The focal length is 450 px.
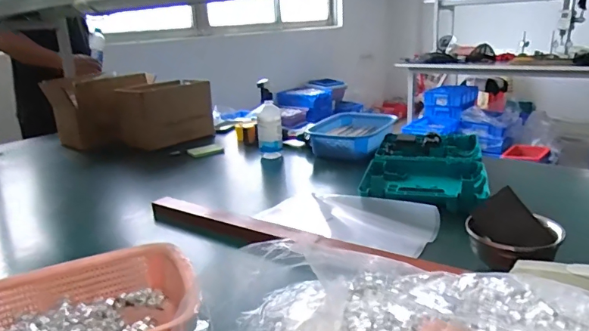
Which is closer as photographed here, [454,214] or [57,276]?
[57,276]

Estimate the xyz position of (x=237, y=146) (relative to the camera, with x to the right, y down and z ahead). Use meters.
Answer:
(-0.187, -0.061, 1.483)

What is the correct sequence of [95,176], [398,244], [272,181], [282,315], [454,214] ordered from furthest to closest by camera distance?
[95,176] → [272,181] → [454,214] → [398,244] → [282,315]

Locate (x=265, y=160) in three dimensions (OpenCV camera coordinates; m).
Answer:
(-0.082, -0.014, 1.265)

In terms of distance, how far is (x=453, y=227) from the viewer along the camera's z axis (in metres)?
0.84

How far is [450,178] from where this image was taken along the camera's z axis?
0.99 m

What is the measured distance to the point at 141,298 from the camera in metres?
0.60

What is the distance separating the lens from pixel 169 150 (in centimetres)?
149.5

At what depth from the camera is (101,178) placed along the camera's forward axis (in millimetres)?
1414

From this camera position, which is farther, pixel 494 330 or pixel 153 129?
pixel 153 129

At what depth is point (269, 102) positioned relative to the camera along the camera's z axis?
1.21 metres

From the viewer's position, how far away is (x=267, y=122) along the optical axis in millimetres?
1207

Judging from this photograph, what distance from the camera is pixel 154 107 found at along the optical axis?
1317 mm

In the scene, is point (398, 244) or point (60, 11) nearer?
point (398, 244)

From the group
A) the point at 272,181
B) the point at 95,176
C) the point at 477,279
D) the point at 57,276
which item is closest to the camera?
the point at 477,279

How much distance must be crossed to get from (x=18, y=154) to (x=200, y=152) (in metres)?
0.59

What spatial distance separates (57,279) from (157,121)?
2.683 feet

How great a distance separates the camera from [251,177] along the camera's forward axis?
144.6 centimetres

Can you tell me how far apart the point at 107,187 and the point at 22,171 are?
0.25 meters

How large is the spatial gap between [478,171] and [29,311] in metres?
0.85

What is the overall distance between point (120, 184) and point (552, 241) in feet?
3.88

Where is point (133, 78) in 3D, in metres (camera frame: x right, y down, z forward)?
(-0.547, -0.297, 1.537)

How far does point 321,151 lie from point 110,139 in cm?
72.2
